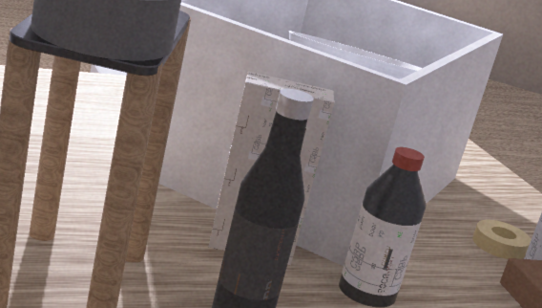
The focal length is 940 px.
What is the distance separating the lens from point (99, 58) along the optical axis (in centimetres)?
71.2

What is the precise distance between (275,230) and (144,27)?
0.754ft

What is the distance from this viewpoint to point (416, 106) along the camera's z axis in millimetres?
1046

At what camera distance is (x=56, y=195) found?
943 mm

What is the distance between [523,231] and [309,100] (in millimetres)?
514

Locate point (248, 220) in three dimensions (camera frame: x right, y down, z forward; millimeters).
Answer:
(-20, 59, 843)

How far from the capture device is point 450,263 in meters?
1.128

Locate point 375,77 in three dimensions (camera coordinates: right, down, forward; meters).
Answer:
(0.108, -0.080, 0.989)

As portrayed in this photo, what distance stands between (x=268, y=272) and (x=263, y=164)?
10.1cm

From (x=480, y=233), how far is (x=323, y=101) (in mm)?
344

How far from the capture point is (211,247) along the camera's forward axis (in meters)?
1.025

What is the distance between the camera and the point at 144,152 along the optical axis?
2.473ft

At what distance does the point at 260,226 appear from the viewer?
2.754 ft

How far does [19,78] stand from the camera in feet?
2.392

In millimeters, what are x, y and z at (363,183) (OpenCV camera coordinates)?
(99, 31, 1023)

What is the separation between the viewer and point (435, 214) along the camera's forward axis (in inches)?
49.41
